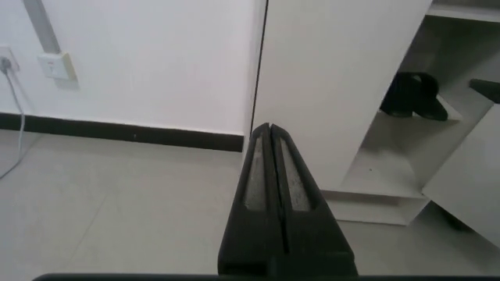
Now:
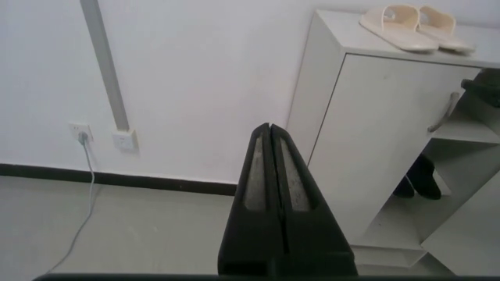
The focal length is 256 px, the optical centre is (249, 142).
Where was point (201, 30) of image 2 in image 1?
out of view
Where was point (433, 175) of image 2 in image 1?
[438, 97]
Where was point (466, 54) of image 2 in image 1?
out of view
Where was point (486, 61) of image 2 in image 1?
out of view
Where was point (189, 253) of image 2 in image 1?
[131, 205]
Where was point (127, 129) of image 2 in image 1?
[58, 52]
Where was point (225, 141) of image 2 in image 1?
[177, 69]
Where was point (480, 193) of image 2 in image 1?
out of view
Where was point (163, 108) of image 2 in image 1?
[96, 19]
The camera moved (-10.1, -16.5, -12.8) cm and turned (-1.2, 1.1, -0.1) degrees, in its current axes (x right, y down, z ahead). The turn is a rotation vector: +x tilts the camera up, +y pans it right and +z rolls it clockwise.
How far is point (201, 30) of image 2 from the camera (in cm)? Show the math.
Same point in image 1: out of view, so can't triangulate
Depth by eye ≈ 50.1 cm
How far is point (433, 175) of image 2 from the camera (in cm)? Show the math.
Same point in image 1: (438, 97)
Lens distortion: small
Without the rotation = (438, 97) rotated by (1.2, -1.1, 0.1) degrees = (431, 92)
Disparity in y = 92 - 175 = -83 px
Pixels from centre = 92 - 142 = -50 px
Depth = (focal length × move down - pixels from centre × move ahead) / disparity = (256 × (-16.5) - (-50) × (-12.8)) / (-83) = (-4224 - 640) / (-83) = -4864 / (-83) = 58.6 cm
